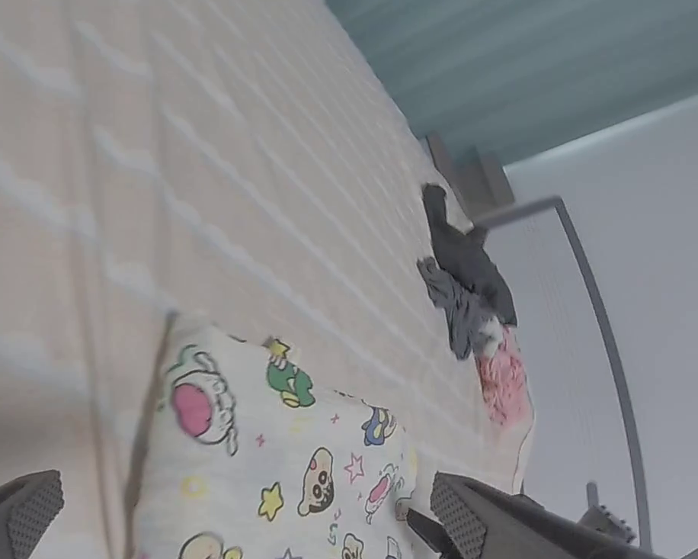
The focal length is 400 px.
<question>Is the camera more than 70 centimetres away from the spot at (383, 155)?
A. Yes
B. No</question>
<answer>A. Yes</answer>
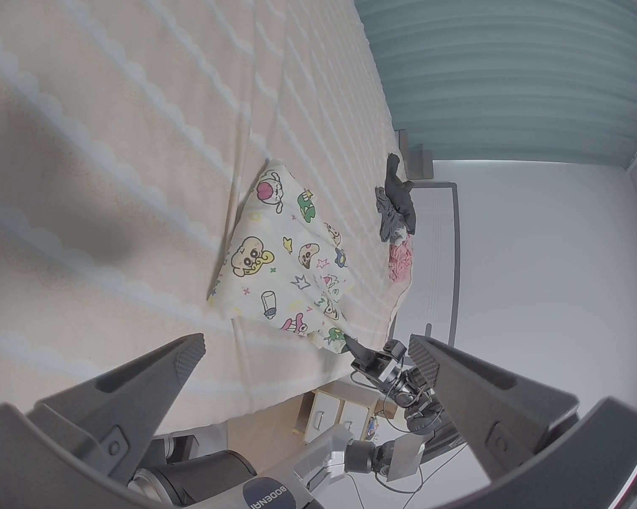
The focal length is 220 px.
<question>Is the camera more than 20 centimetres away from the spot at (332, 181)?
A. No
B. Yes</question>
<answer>B. Yes</answer>
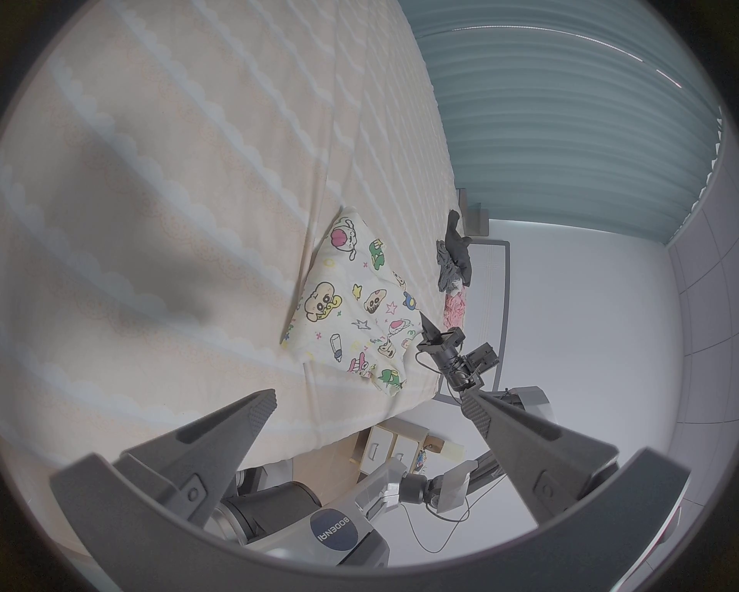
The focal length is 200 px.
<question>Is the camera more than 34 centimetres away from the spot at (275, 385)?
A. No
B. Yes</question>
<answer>A. No</answer>
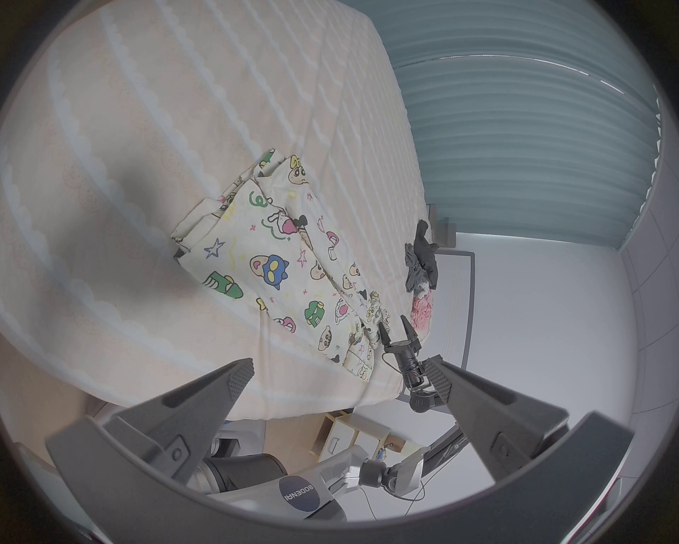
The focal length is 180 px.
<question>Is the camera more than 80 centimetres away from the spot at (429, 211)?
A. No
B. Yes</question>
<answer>B. Yes</answer>
